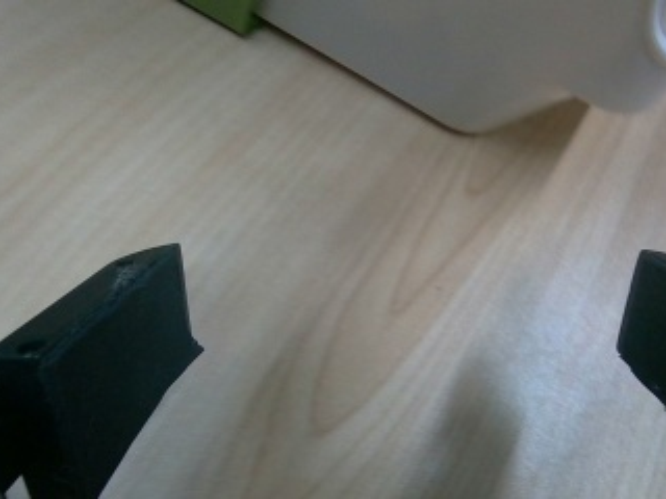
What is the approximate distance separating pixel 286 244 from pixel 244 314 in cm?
2.5

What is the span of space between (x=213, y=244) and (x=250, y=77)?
0.234 feet

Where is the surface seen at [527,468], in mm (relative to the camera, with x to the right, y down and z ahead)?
(50, 56, 111)

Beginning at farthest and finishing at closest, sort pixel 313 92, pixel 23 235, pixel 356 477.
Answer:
pixel 313 92
pixel 23 235
pixel 356 477

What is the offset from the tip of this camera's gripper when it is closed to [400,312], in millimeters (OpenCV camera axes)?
(3, 11, 18)

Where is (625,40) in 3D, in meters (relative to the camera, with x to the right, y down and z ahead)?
(0.068, -0.049, 0.101)

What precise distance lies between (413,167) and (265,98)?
0.199 feet

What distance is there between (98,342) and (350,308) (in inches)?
2.91

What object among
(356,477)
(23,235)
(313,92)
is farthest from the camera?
(313,92)

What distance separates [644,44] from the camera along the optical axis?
99 mm

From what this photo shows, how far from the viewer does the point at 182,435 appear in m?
0.12

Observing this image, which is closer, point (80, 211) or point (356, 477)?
point (356, 477)

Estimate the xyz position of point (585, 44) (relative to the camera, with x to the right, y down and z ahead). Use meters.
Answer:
(0.062, -0.051, 0.107)

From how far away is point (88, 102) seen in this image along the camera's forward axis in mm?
166

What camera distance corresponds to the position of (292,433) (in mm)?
116

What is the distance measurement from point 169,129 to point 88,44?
0.188 feet

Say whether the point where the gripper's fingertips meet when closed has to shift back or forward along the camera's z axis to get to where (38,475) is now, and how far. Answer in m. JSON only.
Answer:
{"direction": "back", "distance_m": 0.048}

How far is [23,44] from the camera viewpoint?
0.18m

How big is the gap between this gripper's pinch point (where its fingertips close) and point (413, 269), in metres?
0.03

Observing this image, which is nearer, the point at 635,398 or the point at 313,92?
the point at 635,398

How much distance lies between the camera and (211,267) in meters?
0.14

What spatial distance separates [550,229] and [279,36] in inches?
5.06

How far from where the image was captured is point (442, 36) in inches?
5.21

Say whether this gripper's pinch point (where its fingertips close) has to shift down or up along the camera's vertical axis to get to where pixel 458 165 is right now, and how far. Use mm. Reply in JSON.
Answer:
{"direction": "up", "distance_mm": 37}

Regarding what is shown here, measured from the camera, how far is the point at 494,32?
0.395 ft

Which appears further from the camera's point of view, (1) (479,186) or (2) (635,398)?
(1) (479,186)

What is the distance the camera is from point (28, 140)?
0.16 m
